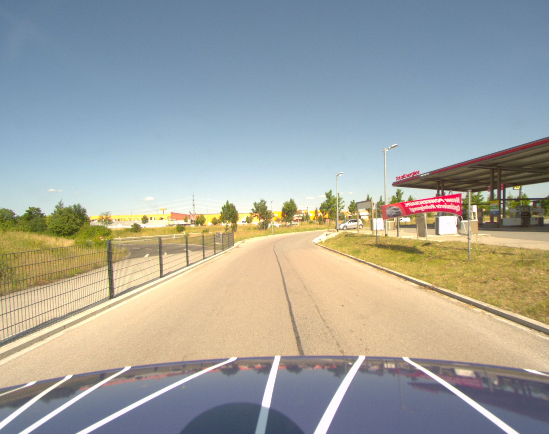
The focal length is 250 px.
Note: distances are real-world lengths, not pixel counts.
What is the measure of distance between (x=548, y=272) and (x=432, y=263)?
9.76 feet

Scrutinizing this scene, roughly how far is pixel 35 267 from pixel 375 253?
64.7ft

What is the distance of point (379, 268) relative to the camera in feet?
29.4

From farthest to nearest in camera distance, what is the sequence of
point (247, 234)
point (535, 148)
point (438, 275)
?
1. point (247, 234)
2. point (535, 148)
3. point (438, 275)

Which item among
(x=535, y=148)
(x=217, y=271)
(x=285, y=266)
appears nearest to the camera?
(x=217, y=271)

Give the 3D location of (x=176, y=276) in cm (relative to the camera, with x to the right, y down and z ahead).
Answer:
(-352, 216, 890)

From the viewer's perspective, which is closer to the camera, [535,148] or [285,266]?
[285,266]

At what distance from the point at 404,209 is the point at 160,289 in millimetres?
9861

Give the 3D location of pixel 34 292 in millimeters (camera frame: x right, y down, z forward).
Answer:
(-8577, 2726, 8907)

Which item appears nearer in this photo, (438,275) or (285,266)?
(438,275)

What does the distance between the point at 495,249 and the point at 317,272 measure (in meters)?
7.34

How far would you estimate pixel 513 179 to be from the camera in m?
28.5

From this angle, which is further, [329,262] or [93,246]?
[93,246]

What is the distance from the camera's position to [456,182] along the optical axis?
30796 millimetres

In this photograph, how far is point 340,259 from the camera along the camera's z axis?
40.1 feet

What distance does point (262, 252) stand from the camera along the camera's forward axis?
17317 millimetres

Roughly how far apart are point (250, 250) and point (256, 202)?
2861cm

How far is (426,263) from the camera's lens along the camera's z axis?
8.30 meters

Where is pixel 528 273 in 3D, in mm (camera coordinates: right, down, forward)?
(5899, 1326, 5647)

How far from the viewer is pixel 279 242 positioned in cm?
2578

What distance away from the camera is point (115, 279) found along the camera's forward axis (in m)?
10.3

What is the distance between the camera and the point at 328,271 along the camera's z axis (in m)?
9.18

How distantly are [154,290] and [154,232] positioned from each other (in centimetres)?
7948
